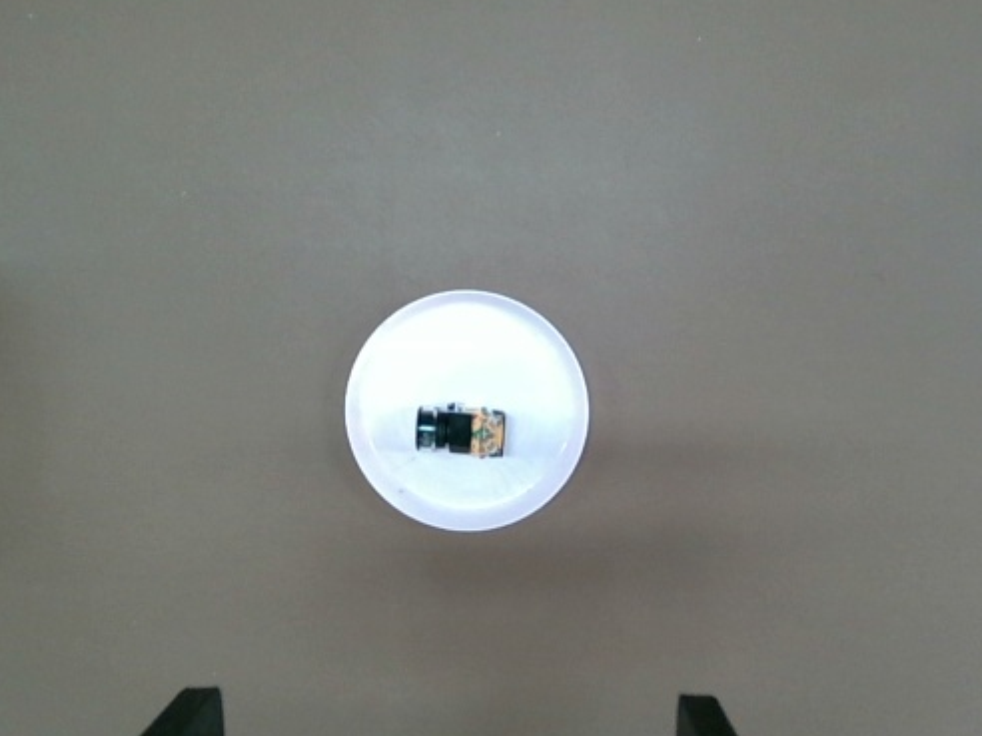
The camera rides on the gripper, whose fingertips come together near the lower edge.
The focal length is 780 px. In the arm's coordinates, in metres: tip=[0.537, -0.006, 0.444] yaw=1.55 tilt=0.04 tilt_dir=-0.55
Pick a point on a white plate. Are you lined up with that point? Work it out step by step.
White plate: pixel (470, 348)
Where the gripper would land: (498, 428)
Gap right in the image ≈ -0.021 m
Gap up in the image ≈ 0.061 m
Image right, in the arm's axes = (cos(yaw), sin(yaw)) = (cos(1.55), sin(1.55)) = (0.021, 1.000)
Image up, in the arm's axes = (-sin(yaw), cos(yaw)) = (-1.000, 0.021)
Move = gap right × image right + gap up × image up = -0.021 × (0.021, 1.000) + 0.061 × (-1.000, 0.021) = (-0.061, -0.020) m
Target = tip + move = (0.537, -0.006) + (-0.061, -0.020) = (0.476, -0.026) m
Length of the move = √((-0.061)² + (-0.020)²) = 0.064 m
Lined up (within 0.02 m)? 0.064 ≥ 0.02, so no
